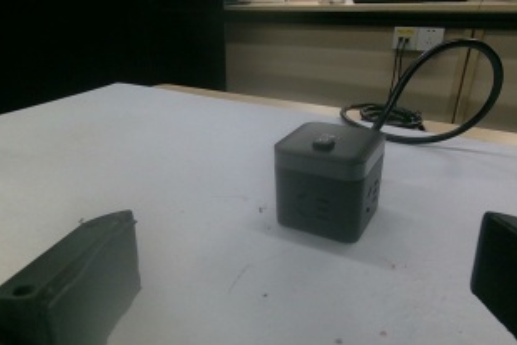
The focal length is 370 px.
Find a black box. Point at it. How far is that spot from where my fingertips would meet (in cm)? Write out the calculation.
Where the fingertips would meet: pixel (299, 221), depth ≈ 11.2 cm
Black box: pixel (328, 154), depth ≈ 21.2 cm
Forward = object depth − fingertip depth = 21.2 − 11.2 = 10.0 cm
Right of the fingertips ≈ 2.5 cm
Down from the fingertips ≈ -3.3 cm
Straight-line distance = √(forward² + right² + down²) = √(10.0² + 2.5² + (-3.3)²) = 10.8 cm
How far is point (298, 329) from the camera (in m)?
0.17
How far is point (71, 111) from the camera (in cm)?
51.5
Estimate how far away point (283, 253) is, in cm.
22.5
